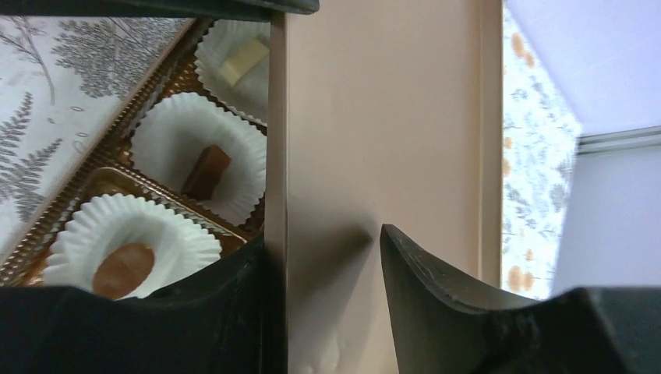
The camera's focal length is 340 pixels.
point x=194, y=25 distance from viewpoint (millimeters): 194
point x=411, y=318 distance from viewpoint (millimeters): 89
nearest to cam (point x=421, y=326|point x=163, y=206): point x=421, y=326
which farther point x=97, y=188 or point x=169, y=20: point x=169, y=20
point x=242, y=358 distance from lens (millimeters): 83
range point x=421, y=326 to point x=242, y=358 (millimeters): 44
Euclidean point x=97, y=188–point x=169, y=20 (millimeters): 127
